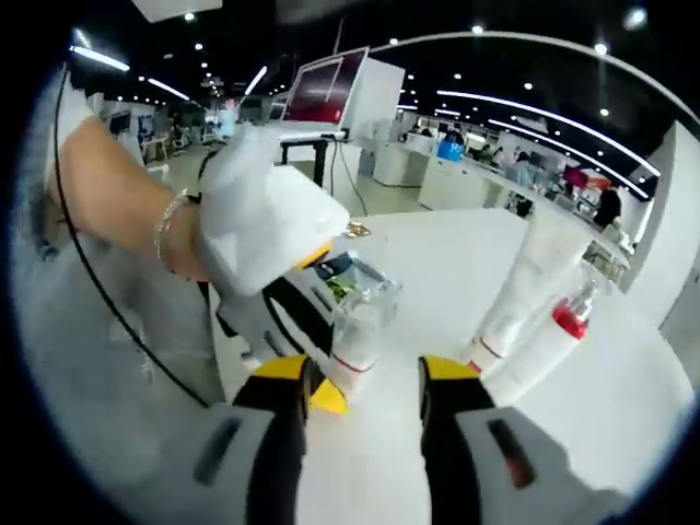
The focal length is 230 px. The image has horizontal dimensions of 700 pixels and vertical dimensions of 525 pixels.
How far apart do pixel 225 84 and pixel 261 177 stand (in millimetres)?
5943

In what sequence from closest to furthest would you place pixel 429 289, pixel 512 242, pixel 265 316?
1. pixel 265 316
2. pixel 429 289
3. pixel 512 242

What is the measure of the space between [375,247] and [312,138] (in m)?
0.280

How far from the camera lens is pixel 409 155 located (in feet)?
11.519

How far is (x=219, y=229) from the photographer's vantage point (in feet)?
0.295

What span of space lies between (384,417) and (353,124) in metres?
4.507

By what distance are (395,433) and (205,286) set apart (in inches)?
11.62

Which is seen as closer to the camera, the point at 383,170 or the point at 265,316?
the point at 265,316

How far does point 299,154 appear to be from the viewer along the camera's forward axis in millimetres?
1757

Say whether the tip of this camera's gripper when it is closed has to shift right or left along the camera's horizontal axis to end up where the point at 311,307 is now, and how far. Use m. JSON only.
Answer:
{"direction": "left", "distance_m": 0.051}

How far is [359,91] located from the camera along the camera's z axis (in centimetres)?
347.2

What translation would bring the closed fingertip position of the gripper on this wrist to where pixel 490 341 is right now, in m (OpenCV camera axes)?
(0.089, 0.011, 0.024)

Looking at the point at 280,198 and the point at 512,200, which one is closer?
the point at 280,198

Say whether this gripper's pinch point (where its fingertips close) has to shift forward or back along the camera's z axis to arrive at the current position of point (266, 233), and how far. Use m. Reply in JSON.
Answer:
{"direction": "back", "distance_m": 0.034}

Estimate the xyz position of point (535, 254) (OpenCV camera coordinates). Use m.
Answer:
(0.146, -0.002, 0.154)

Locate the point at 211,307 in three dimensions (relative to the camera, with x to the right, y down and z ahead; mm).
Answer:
(-190, 64, 238)

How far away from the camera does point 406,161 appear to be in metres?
3.555

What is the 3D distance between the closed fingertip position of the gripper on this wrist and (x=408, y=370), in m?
0.116

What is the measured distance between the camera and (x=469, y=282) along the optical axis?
1.234ft

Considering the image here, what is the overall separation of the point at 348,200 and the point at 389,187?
1.681 m

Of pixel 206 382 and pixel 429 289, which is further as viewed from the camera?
pixel 429 289

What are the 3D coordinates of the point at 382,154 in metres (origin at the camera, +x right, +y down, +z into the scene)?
(0.336, -1.742, 3.629)

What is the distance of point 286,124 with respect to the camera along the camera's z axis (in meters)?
0.638

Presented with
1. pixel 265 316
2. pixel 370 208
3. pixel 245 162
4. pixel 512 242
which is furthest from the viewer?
pixel 370 208

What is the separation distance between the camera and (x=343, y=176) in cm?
203.7

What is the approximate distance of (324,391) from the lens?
0.144 m

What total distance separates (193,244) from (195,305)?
15.0 cm
